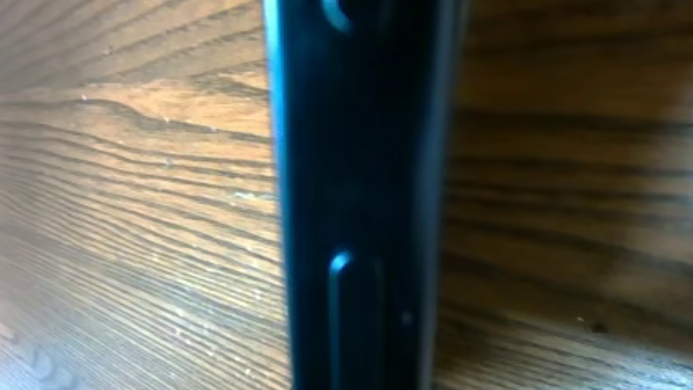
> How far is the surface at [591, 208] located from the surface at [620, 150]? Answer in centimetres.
1.1 centimetres
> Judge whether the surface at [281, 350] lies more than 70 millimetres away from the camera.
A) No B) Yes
B) Yes
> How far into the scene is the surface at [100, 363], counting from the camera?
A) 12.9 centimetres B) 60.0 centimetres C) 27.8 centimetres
C) 27.8 centimetres
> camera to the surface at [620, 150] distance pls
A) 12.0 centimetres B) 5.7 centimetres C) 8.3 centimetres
C) 8.3 centimetres
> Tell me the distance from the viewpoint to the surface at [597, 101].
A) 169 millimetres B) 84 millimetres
B) 84 millimetres
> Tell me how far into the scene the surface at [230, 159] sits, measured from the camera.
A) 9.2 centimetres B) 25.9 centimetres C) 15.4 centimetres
C) 15.4 centimetres
